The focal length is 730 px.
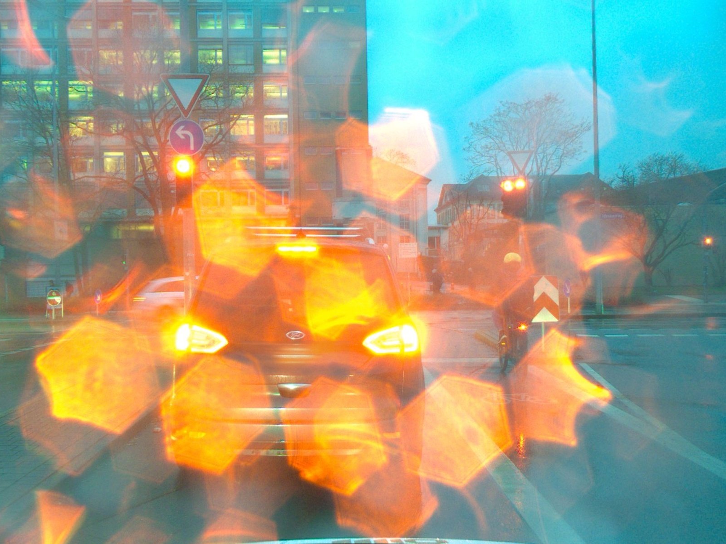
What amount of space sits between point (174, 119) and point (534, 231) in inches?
252

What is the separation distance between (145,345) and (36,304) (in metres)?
17.8

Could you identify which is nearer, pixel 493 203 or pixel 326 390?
pixel 326 390

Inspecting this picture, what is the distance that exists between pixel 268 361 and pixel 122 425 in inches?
104

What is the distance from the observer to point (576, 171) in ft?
40.5

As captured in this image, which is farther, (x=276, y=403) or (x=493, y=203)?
(x=493, y=203)

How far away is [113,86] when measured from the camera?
39.6 ft

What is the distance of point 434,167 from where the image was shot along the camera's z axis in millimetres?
15849

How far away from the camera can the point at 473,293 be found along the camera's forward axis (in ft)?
41.8

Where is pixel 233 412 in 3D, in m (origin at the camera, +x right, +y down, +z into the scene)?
(-0.82, 0.85, 4.63)

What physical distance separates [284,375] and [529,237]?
8657 mm

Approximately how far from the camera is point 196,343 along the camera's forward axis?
4.78m

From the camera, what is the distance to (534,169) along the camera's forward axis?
1248cm

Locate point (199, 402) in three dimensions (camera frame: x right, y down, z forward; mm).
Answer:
(-1033, 791, 4631)

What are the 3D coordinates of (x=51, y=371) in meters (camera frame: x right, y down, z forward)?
(-11.99, 3.67, 27.98)

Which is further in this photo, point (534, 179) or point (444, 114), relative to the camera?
point (444, 114)

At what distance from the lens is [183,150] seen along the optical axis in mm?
12418

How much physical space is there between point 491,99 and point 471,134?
0.81m

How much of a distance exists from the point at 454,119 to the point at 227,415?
1212 cm

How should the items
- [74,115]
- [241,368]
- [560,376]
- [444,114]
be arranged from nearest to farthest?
[241,368], [560,376], [74,115], [444,114]

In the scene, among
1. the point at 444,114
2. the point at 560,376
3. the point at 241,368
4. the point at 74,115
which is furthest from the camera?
the point at 444,114

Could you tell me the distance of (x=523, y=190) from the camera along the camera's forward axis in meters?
12.6

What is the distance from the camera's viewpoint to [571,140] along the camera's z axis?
12.3 m
